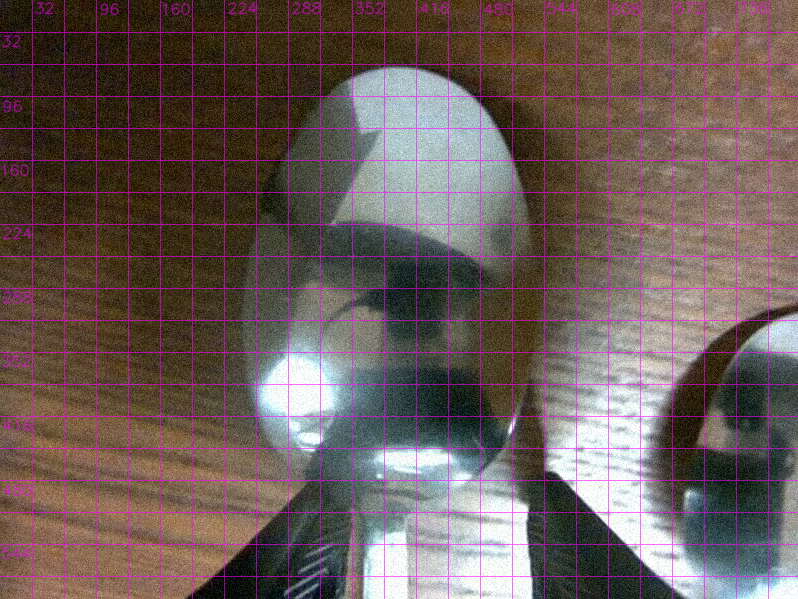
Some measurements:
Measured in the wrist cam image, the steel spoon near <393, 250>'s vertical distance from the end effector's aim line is 1.8 inches up.
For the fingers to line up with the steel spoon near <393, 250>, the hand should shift 0.2 inches to the left.
